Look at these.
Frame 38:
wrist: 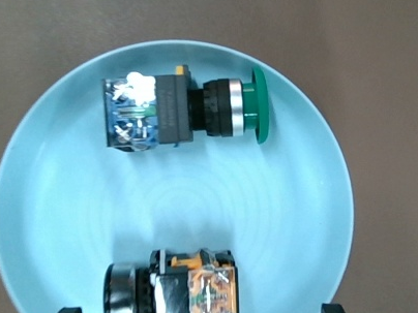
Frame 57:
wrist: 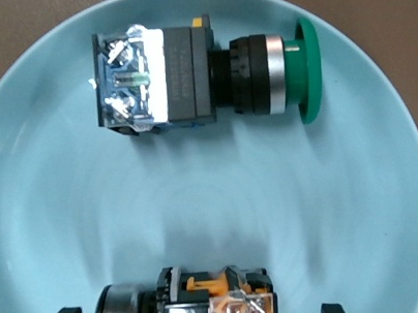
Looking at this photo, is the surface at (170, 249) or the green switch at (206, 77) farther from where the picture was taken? The surface at (170, 249).
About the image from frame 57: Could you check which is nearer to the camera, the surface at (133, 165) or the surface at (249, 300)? The surface at (249, 300).
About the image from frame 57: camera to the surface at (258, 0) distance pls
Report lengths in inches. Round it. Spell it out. Six inches.
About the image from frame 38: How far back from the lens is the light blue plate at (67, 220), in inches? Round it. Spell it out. Nine inches.
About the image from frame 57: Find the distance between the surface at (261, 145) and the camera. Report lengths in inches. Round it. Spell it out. Seven inches.
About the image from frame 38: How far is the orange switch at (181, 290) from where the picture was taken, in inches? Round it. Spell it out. Eight inches.
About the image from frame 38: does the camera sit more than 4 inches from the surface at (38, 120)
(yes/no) Yes.
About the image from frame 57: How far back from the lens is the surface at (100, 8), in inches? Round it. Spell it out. Six inches.
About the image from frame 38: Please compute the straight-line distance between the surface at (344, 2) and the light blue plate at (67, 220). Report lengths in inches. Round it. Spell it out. Eight inches.
